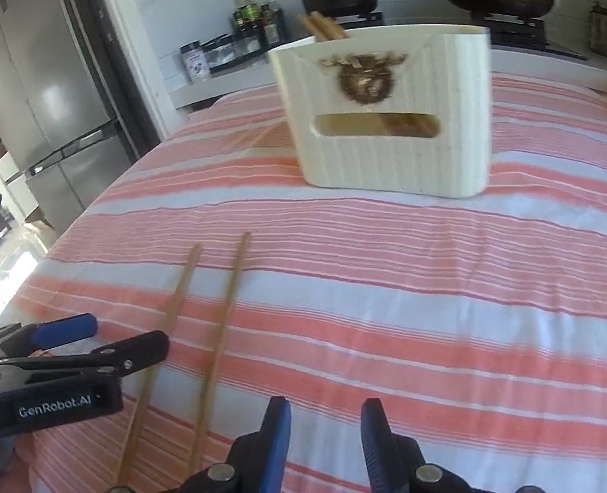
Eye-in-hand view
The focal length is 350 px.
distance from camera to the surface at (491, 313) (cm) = 16.0
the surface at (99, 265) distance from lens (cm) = 30.4
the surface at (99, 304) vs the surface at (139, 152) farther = surface at (139, 152)
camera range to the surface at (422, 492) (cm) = 6.1
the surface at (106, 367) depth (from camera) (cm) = 13.1
